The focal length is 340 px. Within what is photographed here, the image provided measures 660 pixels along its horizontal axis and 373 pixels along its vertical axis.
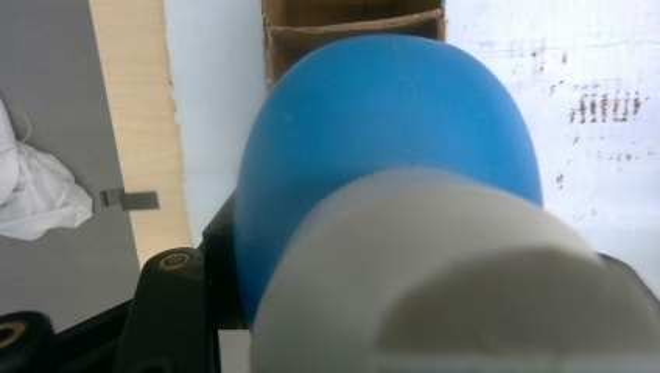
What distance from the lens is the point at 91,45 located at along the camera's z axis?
3.342 ft

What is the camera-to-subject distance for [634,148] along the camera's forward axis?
0.361 metres

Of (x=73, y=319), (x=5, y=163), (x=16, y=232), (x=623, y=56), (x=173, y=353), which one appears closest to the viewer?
(x=173, y=353)

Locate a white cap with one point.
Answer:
(436, 272)

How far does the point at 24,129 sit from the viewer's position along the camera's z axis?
1.077m

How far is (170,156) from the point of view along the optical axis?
38.6 cm

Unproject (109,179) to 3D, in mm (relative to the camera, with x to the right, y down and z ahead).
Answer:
(-728, -24, 1108)

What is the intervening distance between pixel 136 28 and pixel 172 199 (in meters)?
0.188

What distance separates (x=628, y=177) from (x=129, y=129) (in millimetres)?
558

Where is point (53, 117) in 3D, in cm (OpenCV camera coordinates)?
(-88.0, -22.2, 106.6)

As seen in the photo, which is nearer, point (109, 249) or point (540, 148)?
point (540, 148)

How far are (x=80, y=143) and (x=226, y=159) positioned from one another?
998 millimetres

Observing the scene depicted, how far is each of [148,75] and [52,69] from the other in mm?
977

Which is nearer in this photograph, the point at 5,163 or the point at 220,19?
the point at 220,19

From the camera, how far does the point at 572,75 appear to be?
34.3cm

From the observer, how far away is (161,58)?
0.356m

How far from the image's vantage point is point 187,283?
0.077m

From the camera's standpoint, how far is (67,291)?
1.196 meters
